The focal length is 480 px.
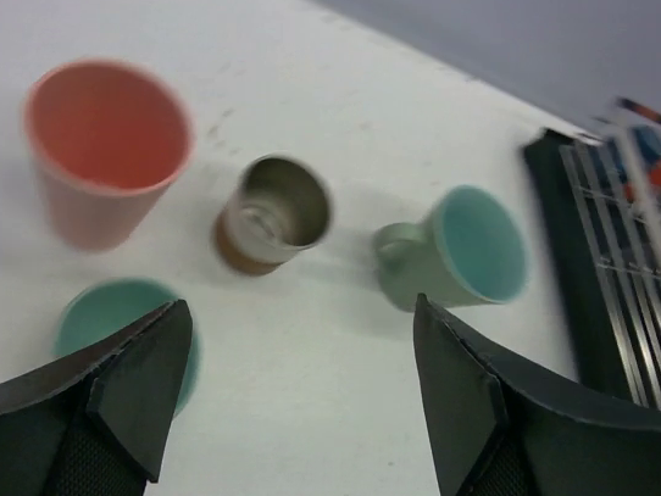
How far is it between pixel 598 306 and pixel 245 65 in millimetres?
473

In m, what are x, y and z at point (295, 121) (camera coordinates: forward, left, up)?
(0.484, 0.036, 0.130)

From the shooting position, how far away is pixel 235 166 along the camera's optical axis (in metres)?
0.432

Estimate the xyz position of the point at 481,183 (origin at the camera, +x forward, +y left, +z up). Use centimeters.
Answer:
(59.7, -18.8, 8.1)

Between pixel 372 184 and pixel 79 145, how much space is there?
29.3 centimetres

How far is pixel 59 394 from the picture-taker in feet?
0.243

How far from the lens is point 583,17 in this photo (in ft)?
2.145

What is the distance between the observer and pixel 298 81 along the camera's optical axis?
0.505m

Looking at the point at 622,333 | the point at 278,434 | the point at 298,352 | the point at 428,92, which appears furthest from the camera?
the point at 428,92

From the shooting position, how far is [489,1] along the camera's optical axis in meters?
0.623

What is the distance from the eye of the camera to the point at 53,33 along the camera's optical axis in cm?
38.8

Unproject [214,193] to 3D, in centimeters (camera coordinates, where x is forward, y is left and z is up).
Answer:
(41.2, 10.2, 4.8)

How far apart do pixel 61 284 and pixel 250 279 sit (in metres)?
0.142

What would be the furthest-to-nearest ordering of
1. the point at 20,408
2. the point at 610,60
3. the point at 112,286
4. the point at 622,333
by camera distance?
the point at 610,60, the point at 622,333, the point at 112,286, the point at 20,408

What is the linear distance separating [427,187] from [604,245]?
0.244 meters

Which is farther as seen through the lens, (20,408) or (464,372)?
(464,372)

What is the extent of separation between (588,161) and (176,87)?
513 millimetres

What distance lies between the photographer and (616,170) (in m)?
0.604

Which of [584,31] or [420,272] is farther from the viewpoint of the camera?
[584,31]

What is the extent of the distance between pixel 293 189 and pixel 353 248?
4.44 inches

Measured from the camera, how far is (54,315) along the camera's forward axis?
1.056 feet

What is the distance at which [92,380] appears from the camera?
8.5cm

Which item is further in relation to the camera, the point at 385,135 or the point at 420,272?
the point at 385,135
